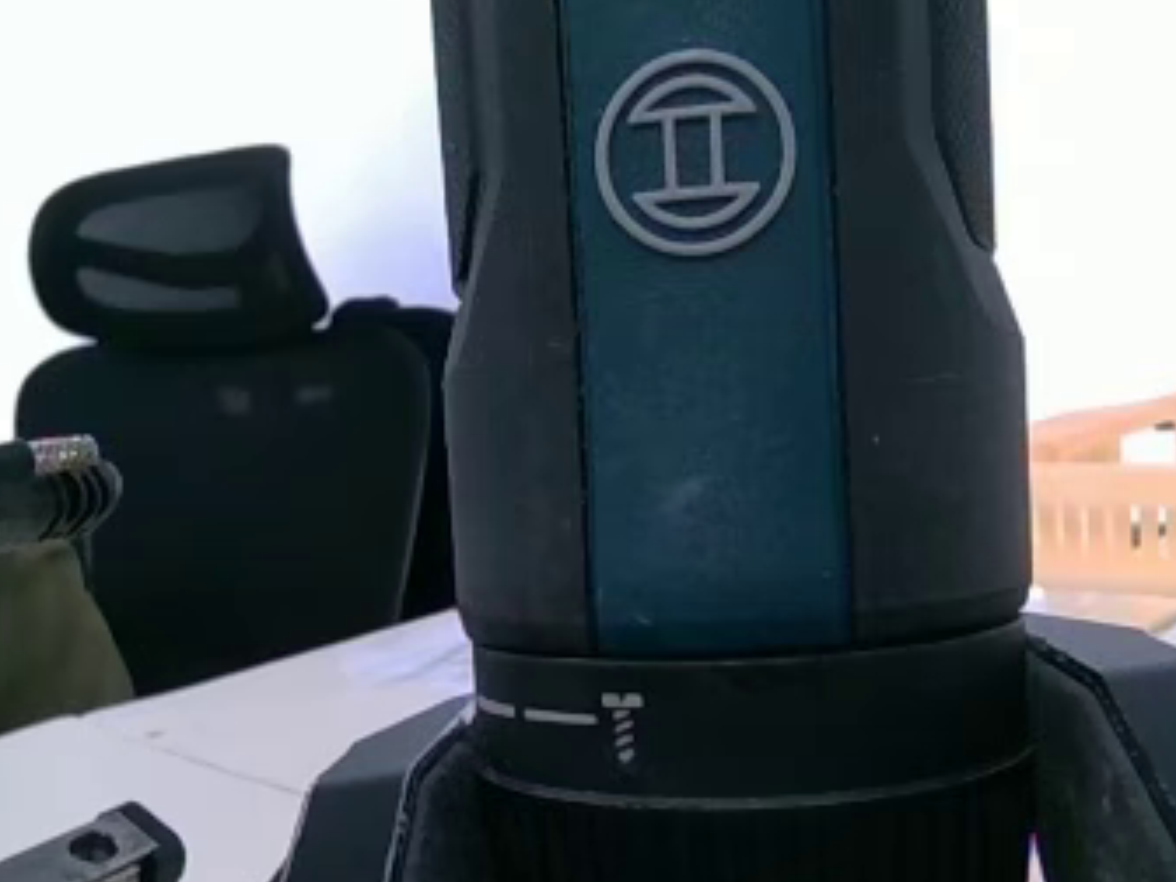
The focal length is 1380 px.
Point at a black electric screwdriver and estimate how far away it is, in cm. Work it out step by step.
Pixel: (740, 362)
Opposite edges: (459, 561), (1025, 540)
Span in the image = sqrt((1025 - 459)^2 + (561 - 540)^2) = 566 px
Actual span: about 3.5 cm
Depth = focal length * actual span / span in the image = 1380 * 3.5 / 566 = 8.5 cm
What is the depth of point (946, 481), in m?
0.080
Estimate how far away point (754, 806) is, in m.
0.080
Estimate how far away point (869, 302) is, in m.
0.078
